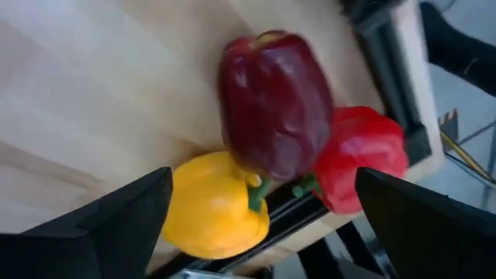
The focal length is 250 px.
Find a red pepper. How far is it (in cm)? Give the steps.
Position in the image: (360, 158)
Opposite edges: (343, 213), (380, 114)
Apparent size = sqrt((380 - 343)**2 + (213 - 114)**2) = 106 px
Real size ~ 8.1 cm
Depth = focal length * real size / apparent size = 250 * 8.1 / 106 = 19.1 cm
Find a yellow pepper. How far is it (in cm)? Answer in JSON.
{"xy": [217, 205], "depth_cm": 17.8}
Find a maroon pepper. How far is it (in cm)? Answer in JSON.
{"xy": [276, 105], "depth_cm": 13.7}
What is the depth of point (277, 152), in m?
0.150
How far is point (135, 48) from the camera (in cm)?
14.9
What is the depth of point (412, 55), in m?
0.205
